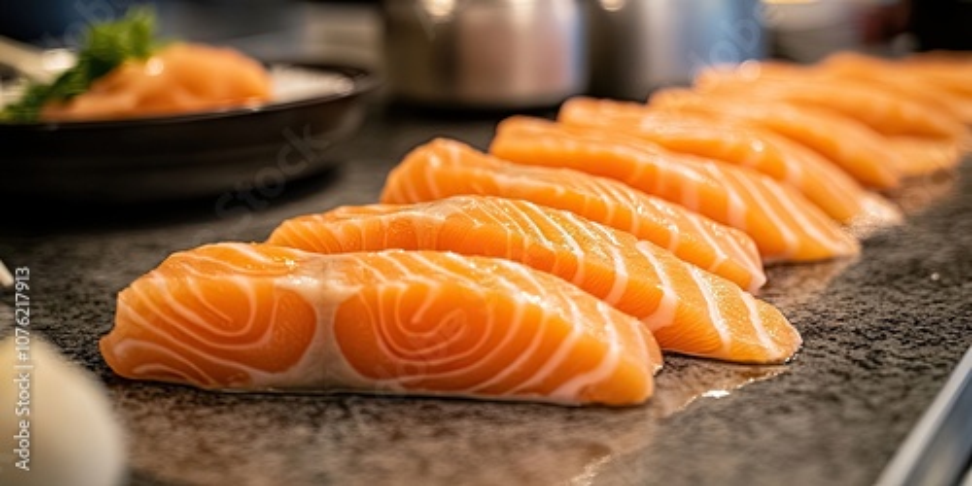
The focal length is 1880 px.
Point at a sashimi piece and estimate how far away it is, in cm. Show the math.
Position in the image: (376, 329)
Edge pixels: (119, 310), (656, 345)
Size in the image = √((656 − 119)² + (345 − 310)²) = 538 px
Physical size ≈ 9.5 cm
Distance = focal length × physical size ÷ size in the image = 1880 × 9.5 ÷ 538 = 33.2 cm
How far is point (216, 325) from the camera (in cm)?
33.4
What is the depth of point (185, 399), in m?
0.335
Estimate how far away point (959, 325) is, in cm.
36.7
